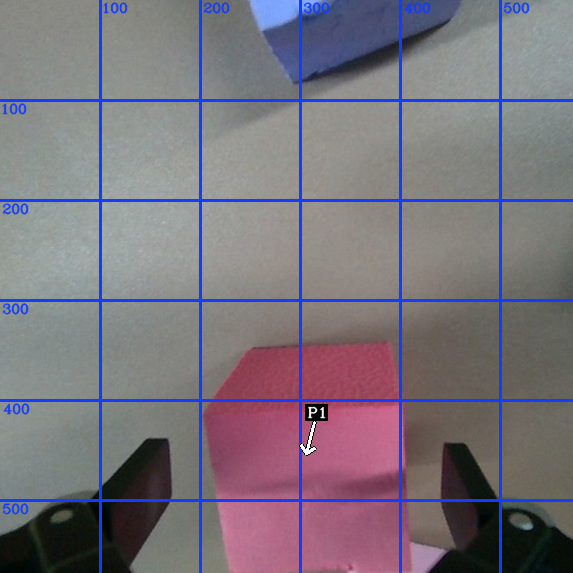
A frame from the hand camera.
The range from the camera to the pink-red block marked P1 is 5.3 inches.
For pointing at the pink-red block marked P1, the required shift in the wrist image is up.
